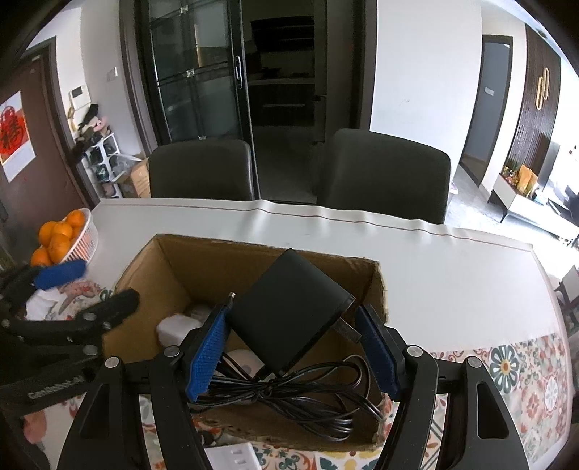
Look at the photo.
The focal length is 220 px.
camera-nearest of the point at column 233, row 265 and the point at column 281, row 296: The point at column 281, row 296
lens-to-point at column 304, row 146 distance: 239.6cm
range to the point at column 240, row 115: 118.5cm
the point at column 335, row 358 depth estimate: 25.5cm
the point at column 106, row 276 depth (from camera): 36.1cm
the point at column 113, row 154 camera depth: 123.6cm
